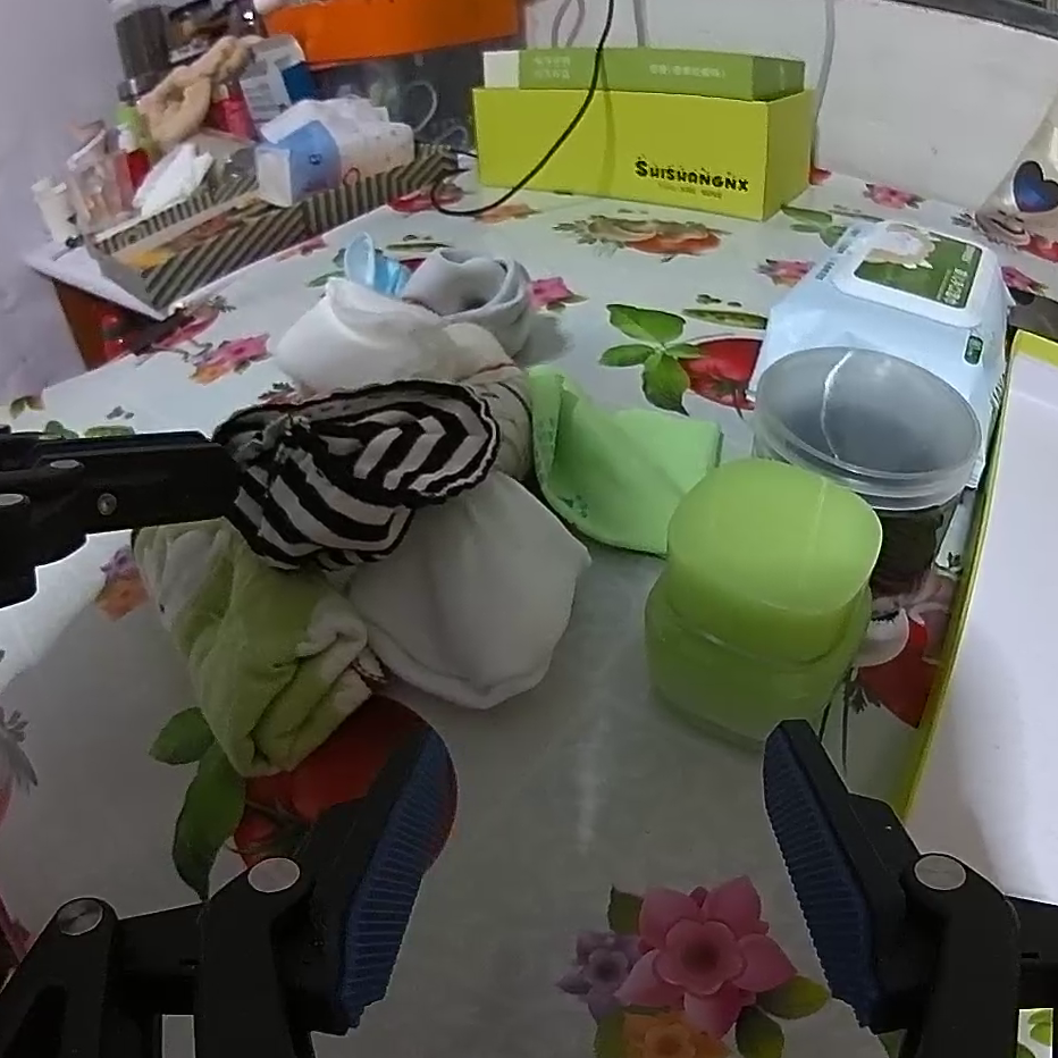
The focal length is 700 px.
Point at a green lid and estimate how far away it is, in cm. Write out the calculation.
Location: (769, 560)
Edges: (672, 517), (854, 595)
Apparent size = √((854 − 672)² + (595 − 517)²) = 198 px
Actual size ≈ 4.5 cm
Depth = focal length × actual size / apparent size = 700 × 4.5 / 198 = 15.9 cm
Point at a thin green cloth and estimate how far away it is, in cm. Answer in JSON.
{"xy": [270, 643], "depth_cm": 16.9}
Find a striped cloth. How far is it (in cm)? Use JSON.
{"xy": [339, 473], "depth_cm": 16.1}
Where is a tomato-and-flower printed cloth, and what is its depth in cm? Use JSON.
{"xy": [611, 1052], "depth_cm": 12.9}
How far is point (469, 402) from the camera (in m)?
0.194
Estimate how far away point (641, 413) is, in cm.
28.8
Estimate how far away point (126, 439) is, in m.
0.141
